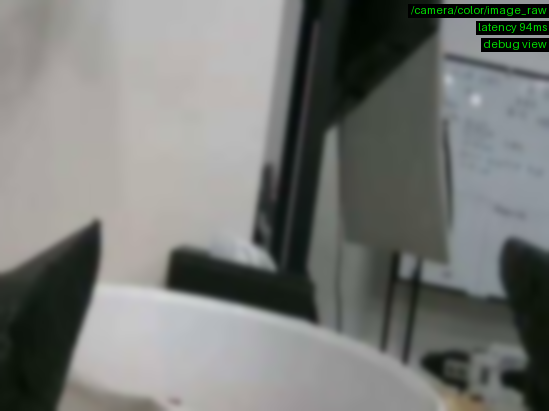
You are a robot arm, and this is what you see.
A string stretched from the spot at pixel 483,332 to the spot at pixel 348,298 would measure 3ft.
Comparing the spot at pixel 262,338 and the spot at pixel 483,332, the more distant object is the spot at pixel 483,332.
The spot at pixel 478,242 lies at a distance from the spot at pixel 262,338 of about 9ft.
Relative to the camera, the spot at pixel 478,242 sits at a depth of 9ft.
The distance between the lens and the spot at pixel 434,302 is 10ft.
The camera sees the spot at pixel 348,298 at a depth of 10ft.
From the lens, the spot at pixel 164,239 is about 3ft away.
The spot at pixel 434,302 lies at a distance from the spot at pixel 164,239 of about 8ft.
